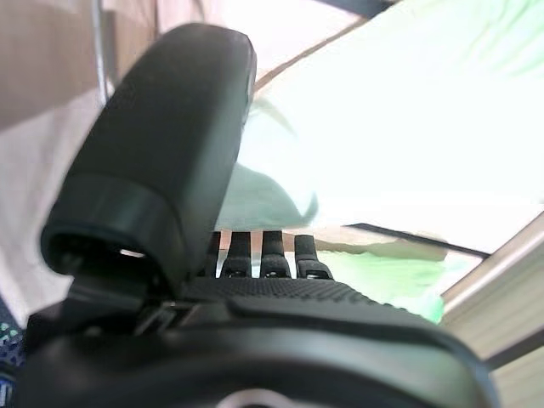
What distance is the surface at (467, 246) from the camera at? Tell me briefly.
Approximately 25.1 cm.

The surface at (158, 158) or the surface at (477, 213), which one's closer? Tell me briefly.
Looks like the surface at (158, 158).

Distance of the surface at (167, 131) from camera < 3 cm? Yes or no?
no

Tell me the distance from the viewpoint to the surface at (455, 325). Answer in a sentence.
I'd say 27.9 cm.

